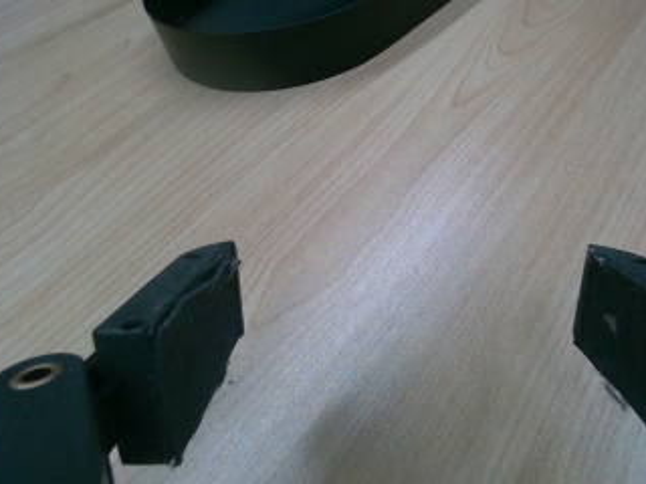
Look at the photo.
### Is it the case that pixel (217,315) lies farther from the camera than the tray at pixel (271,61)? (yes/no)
no

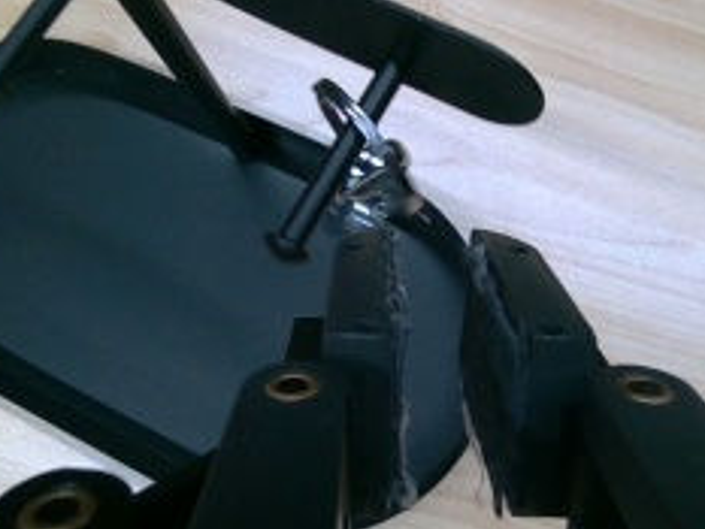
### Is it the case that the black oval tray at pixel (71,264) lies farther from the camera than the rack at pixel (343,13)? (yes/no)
yes

